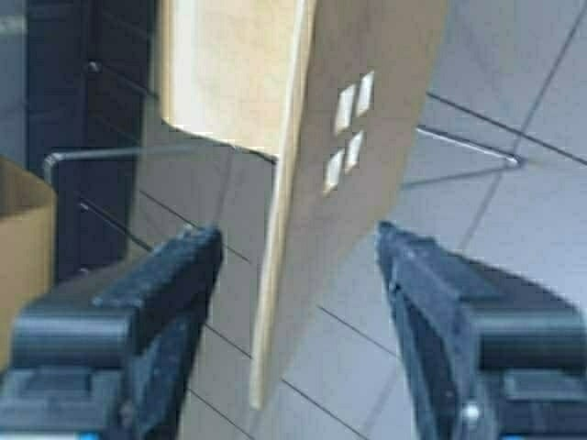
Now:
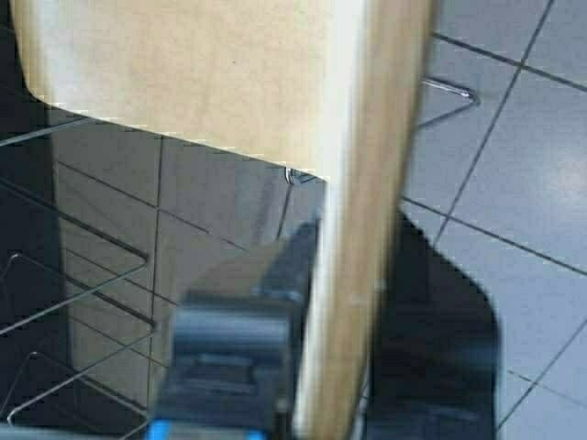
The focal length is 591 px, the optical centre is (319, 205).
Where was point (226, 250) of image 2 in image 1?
hidden
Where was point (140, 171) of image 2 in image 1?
[203, 203]
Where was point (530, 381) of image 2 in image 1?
out of view
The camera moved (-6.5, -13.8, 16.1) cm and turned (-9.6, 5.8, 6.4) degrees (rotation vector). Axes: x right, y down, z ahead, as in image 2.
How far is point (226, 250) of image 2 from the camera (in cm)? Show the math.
Same point in image 1: hidden, so can't triangulate
Depth by eye ≈ 131.5 cm
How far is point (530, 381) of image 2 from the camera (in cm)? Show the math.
Same point in image 1: out of view, so can't triangulate
Depth by eye ≈ 121.0 cm
